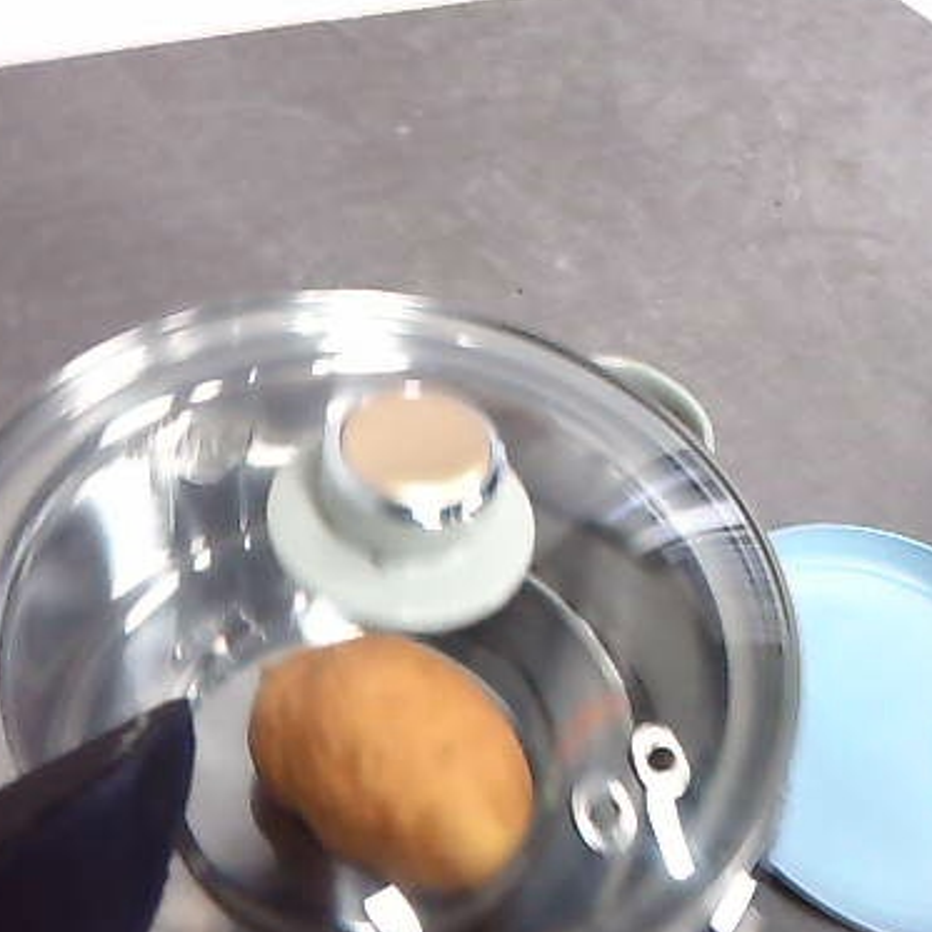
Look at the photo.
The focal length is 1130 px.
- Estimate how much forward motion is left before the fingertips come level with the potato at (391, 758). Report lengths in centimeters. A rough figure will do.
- 17 cm
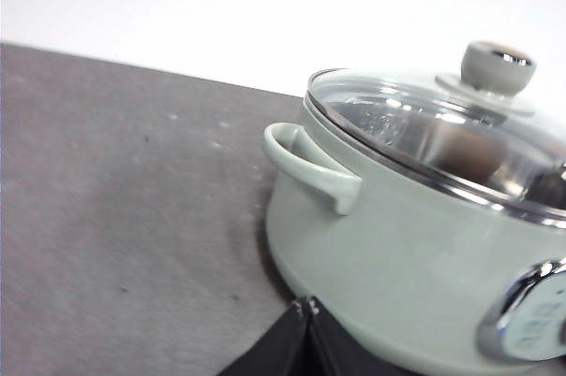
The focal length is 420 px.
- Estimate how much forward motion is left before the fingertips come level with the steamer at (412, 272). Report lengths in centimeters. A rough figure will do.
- 9 cm
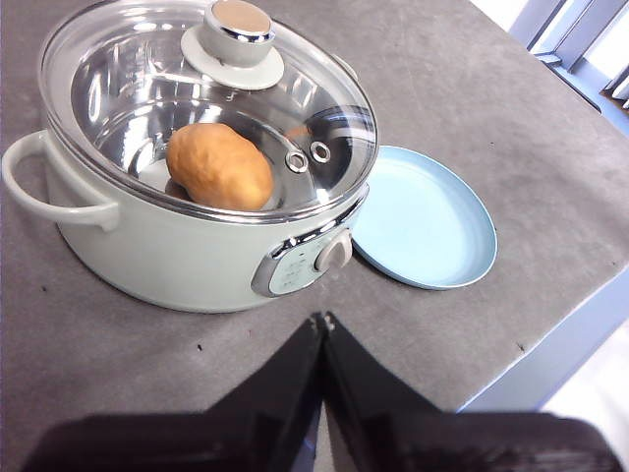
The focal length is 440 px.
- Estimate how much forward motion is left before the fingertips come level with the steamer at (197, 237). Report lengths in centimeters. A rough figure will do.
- 13 cm
